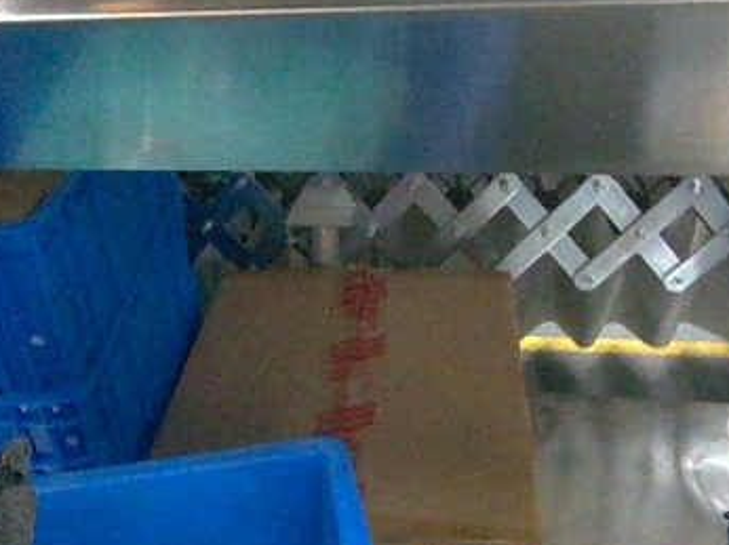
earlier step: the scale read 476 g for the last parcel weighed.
### Out of the point at (x=473, y=1) and the point at (x=597, y=375), which is closer in?
point at (x=473, y=1)

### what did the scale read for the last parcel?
476 g

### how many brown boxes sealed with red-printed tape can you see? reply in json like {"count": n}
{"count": 1}

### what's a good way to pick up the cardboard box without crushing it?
support it from underneath, don't squeeze hard

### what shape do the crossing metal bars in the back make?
they cross over each other to make a row of diamond shapes.

